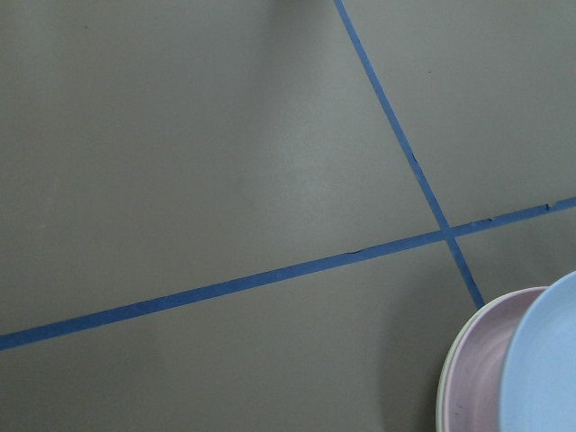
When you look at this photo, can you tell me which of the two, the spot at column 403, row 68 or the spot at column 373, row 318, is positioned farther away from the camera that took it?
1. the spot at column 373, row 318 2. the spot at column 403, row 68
2

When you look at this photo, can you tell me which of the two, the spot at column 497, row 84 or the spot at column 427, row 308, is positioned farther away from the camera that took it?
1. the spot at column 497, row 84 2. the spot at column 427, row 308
1

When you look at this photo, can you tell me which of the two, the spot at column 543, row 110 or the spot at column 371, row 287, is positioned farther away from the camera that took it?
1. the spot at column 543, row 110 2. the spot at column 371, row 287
1

